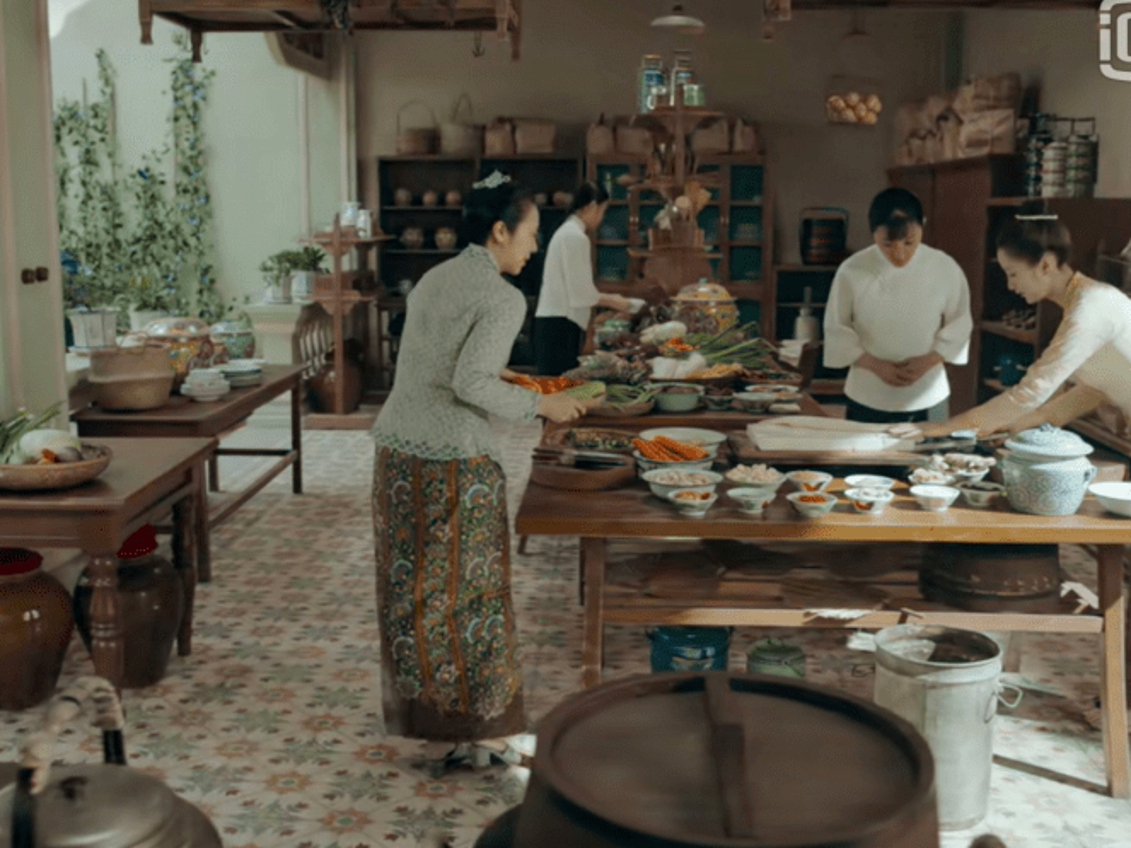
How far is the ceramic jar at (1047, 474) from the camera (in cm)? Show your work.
Opposite edges: (1001, 468), (1095, 469)
Real size ≈ 27.2 cm
Size in pixels = √((1095 - 1001)² + (469 - 468)²) = 94 px
Focal length ≈ 1250 px
Distance from the camera = focal length × real size / size in pixels = 1250 × 27.2 / 94 = 361.7 cm
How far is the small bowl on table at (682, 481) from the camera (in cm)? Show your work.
Opposite edges: (647, 485), (721, 475)
Real size ≈ 22.4 cm
Size in pixels = √((721 - 647)² + (485 - 475)²) = 75 px
Distance from the camera = focal length × real size / size in pixels = 1250 × 22.4 / 75 = 373.3 cm
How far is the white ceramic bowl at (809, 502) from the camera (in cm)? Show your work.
Opposite edges: (786, 498), (837, 498)
Real size ≈ 14.7 cm
Size in pixels = 837 - 786 = 51 px
Distance from the camera = focal length × real size / size in pixels = 1250 × 14.7 / 51 = 360.3 cm
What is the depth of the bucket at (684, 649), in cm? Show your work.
Opposite edges: (650, 649), (729, 647)
Real size ≈ 26.3 cm
Size in pixels = √((729 - 650)² + (649 - 647)²) = 79 px
Distance from the camera = focal length × real size / size in pixels = 1250 × 26.3 / 79 = 416.1 cm
